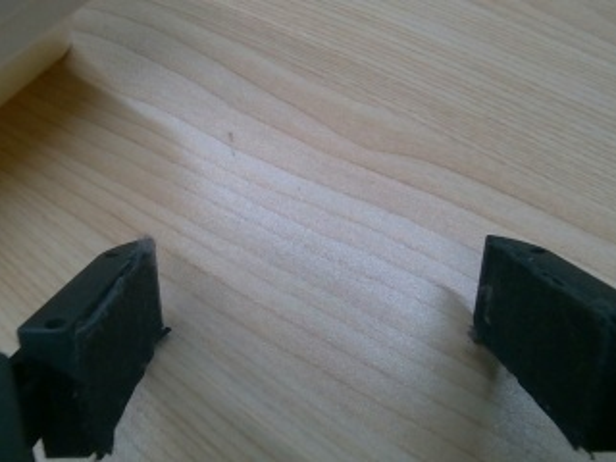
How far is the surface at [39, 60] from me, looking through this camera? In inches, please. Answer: 5.4
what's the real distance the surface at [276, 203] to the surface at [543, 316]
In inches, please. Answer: 2.9
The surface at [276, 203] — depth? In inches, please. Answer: 4.9
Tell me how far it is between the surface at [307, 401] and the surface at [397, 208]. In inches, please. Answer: 2.4
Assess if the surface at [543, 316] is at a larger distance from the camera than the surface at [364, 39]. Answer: No
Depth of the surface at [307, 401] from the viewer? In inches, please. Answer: 3.8
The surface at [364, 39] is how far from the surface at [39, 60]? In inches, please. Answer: 4.6
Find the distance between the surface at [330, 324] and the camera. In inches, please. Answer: 4.2
